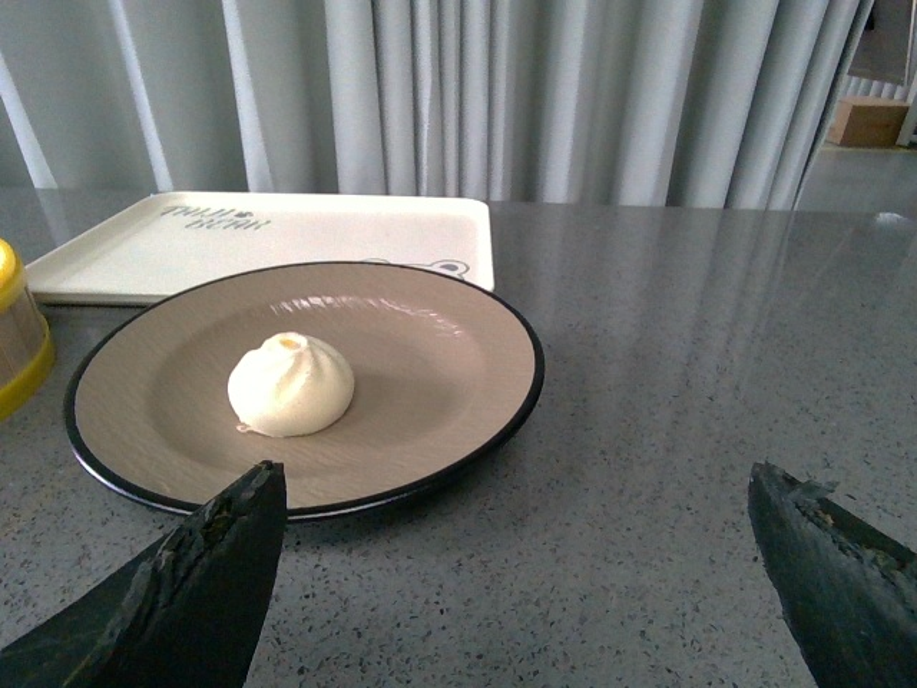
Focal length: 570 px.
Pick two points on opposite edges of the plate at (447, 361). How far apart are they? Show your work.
Actual size ≈ 21.0 cm
Edge pixels: (66, 418), (543, 365)
Size in the image = sqrt((543 - 66)^2 + (418 - 365)^2) = 480 px
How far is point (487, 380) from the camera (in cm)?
28.7
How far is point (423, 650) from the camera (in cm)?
20.4
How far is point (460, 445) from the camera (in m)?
0.236
